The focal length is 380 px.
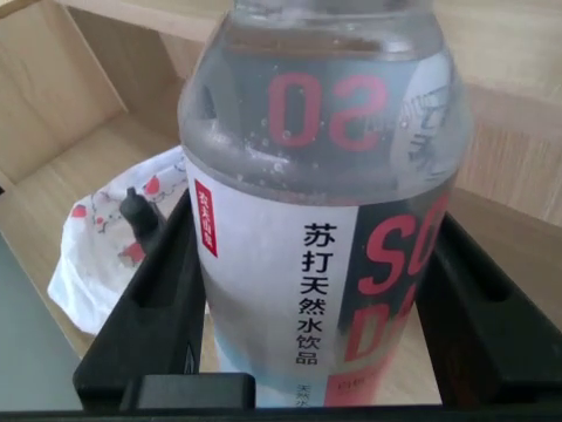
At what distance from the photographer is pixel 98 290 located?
422 mm

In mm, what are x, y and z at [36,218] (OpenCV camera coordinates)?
(-419, 13, 648)

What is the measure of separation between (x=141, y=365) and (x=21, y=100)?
2.658 ft

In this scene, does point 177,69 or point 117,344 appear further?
point 177,69

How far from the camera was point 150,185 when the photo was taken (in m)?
0.518

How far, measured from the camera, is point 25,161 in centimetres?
74.8

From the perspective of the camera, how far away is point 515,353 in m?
0.070

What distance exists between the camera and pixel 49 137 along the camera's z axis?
2.487 ft

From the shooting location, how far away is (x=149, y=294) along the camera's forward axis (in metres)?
0.085

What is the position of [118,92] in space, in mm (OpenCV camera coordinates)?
(-334, -246, 783)

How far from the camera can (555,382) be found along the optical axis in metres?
0.065

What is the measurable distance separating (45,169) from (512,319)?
845 millimetres

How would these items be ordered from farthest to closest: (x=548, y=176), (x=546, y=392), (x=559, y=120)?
(x=548, y=176), (x=559, y=120), (x=546, y=392)

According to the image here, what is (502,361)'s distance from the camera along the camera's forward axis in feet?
0.226

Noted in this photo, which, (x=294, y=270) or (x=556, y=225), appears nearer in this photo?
(x=294, y=270)

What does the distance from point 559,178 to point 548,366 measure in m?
0.428

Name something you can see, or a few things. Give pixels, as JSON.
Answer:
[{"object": "small red tag", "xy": [205, 223]}]

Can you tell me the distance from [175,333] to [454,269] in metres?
0.064
